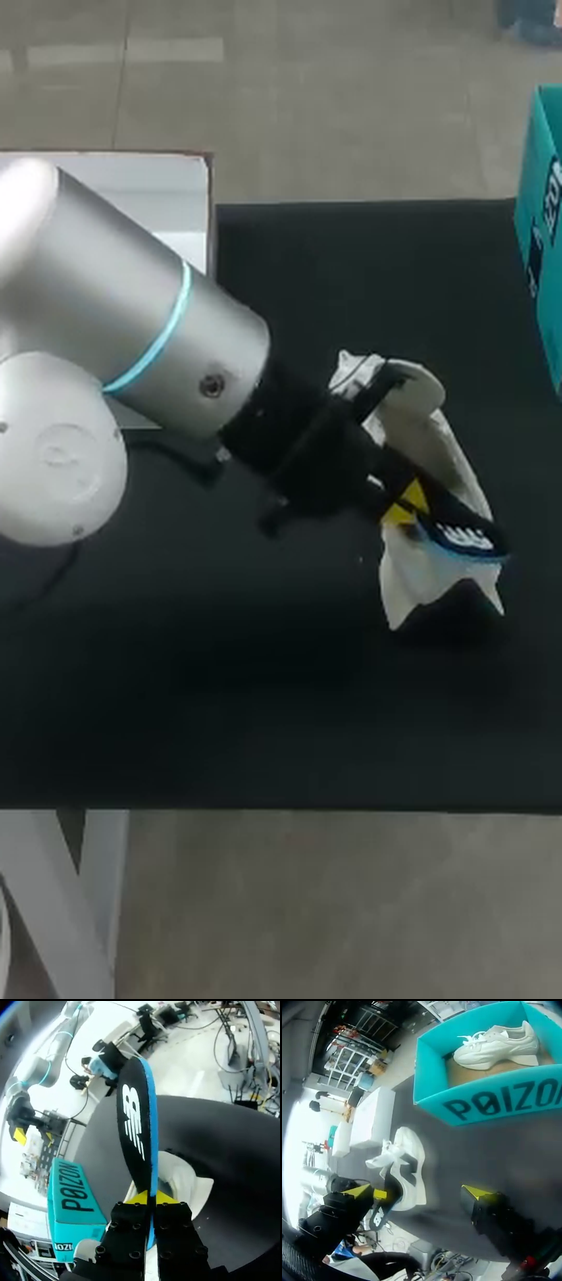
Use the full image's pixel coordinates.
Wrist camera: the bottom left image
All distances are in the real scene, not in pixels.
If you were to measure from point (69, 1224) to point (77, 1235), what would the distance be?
61 millimetres

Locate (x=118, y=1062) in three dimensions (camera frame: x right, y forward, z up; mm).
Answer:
(-374, 1673, 1268)

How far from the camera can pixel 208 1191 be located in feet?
0.486

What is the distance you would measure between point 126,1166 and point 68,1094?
2831 mm

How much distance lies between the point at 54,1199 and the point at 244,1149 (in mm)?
459

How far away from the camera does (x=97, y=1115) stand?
66.3 cm

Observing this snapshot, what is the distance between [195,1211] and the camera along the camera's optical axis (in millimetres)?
148

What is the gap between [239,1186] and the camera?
0.407 ft

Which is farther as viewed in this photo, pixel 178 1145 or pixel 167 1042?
pixel 167 1042

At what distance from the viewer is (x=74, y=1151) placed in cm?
283.3

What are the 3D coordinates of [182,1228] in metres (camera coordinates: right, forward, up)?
(0.026, 0.063, -0.058)

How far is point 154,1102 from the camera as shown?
8.9 centimetres

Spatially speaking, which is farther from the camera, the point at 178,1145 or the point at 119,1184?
the point at 119,1184

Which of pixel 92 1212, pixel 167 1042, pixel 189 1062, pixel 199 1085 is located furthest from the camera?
pixel 167 1042

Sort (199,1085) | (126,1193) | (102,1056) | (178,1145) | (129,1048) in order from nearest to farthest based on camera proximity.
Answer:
(178,1145)
(126,1193)
(199,1085)
(102,1056)
(129,1048)

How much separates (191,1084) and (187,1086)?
2.02 inches

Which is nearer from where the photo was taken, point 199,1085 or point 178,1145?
point 178,1145

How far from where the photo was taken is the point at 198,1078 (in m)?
1.166

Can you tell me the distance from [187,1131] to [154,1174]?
153mm

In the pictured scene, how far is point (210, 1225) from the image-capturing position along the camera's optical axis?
5.14 inches

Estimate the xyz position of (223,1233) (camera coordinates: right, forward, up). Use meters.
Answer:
(0.118, 0.109, -0.136)

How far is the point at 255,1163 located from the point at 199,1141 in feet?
0.350

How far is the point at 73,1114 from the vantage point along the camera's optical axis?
255.4cm
